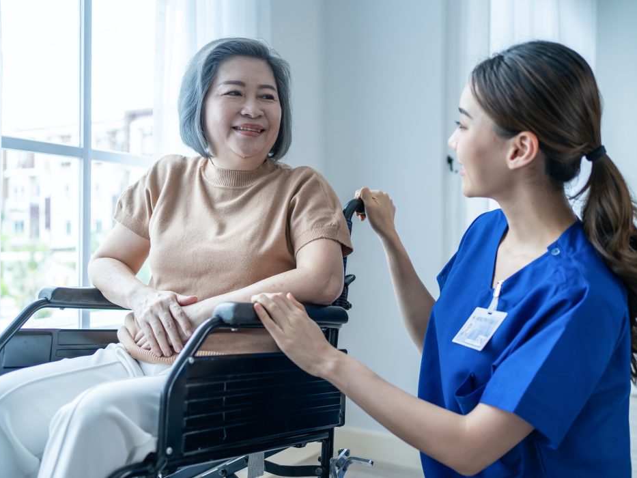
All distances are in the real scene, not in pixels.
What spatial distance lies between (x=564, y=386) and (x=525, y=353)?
0.08 m

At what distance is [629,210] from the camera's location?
1161 mm

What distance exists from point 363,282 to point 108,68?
1.35m

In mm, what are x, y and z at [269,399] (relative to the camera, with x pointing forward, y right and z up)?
(1304, -100, -328)

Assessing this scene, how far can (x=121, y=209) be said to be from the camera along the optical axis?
64.4 inches

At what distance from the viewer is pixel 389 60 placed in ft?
8.82

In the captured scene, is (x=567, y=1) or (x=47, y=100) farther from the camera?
(x=567, y=1)

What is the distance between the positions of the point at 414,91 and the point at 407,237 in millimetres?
601

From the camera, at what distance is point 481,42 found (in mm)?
2635

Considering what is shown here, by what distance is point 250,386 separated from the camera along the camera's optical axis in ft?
4.16

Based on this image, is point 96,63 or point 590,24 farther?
point 590,24

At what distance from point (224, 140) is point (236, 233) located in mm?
252

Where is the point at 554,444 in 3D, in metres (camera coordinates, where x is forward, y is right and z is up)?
(1.03, 0.38, -0.33)

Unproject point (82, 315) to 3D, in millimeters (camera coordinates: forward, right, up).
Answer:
(2075, -769, -248)

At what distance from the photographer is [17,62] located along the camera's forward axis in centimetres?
194

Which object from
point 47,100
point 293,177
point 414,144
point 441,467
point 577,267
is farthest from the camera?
point 414,144

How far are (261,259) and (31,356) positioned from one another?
0.59m

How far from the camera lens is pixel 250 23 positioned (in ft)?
7.50

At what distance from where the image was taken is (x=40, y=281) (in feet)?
6.84

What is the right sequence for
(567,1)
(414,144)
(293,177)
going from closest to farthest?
1. (293,177)
2. (414,144)
3. (567,1)

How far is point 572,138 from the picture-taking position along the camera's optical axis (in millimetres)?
1127

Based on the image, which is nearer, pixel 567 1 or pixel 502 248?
pixel 502 248

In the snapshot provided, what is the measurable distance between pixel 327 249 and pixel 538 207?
0.47 m
